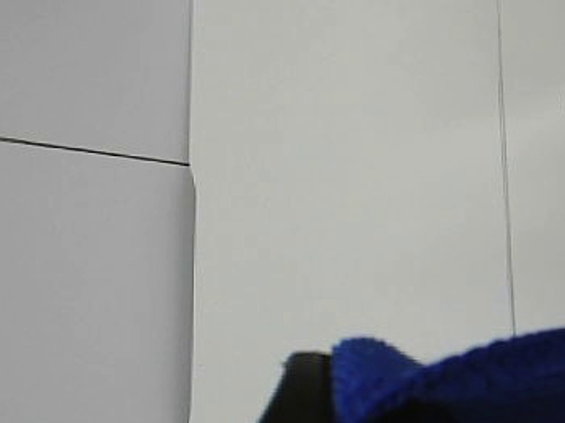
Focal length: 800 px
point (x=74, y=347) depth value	1.067 metres
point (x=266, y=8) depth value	1.045 metres
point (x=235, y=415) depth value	1.019 metres
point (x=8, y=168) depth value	1.067 metres
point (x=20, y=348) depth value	1.031 metres
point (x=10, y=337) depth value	1.028 metres
